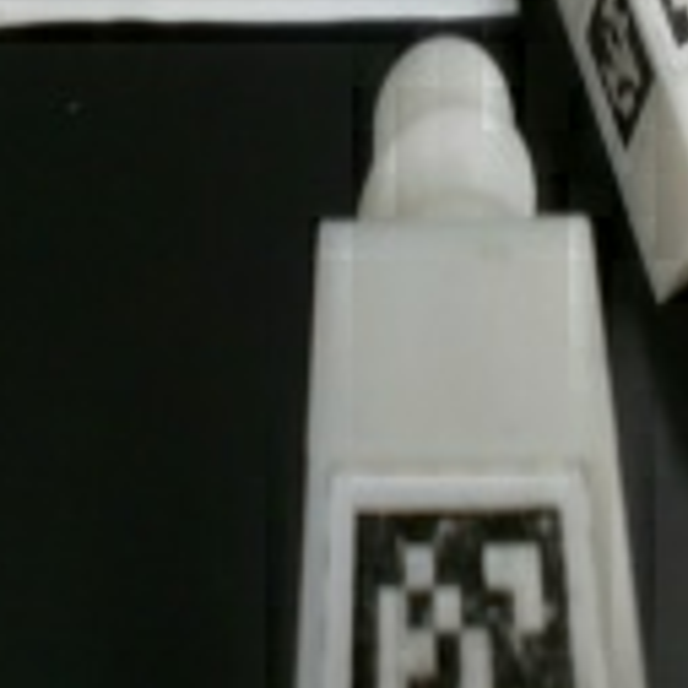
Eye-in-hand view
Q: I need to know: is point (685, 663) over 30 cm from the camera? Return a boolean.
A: false
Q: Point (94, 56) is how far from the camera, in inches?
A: about 8.2 in
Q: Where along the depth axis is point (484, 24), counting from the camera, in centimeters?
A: about 21.4 cm
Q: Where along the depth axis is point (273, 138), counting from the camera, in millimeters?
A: about 206 mm
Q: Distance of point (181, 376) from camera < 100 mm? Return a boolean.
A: false
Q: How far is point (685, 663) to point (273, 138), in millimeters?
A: about 115 mm
